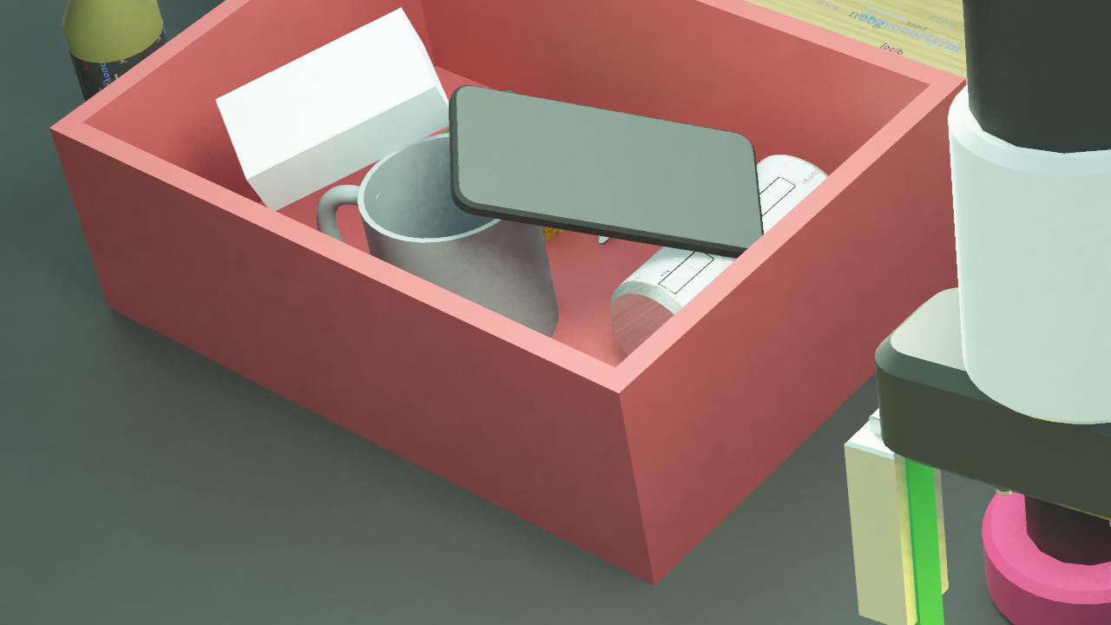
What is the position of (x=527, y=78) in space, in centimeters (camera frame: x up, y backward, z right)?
(12.9, -165.0, -1.6)

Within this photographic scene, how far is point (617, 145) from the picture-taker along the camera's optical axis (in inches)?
56.77

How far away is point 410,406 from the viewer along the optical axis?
142.5cm

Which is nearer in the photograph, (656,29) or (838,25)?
(656,29)

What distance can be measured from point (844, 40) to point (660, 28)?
11.8cm

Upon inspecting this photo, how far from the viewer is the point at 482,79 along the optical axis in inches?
66.17

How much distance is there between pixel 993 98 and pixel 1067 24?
0.104ft

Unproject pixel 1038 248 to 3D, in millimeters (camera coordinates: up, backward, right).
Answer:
(16, -733, 119)

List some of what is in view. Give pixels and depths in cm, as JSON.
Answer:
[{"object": "box", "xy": [335, 110], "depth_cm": 147.1}]

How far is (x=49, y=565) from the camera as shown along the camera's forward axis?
4.727 ft

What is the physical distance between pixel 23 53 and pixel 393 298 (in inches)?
19.64

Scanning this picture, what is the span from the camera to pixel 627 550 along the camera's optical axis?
4.485 ft

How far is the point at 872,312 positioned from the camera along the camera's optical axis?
1.434 m

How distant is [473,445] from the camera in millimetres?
1406

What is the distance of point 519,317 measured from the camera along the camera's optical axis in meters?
1.479

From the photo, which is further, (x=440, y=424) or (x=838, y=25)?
(x=838, y=25)

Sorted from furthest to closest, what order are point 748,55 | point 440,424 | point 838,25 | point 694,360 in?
1. point 838,25
2. point 748,55
3. point 440,424
4. point 694,360

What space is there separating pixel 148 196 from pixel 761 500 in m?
0.342
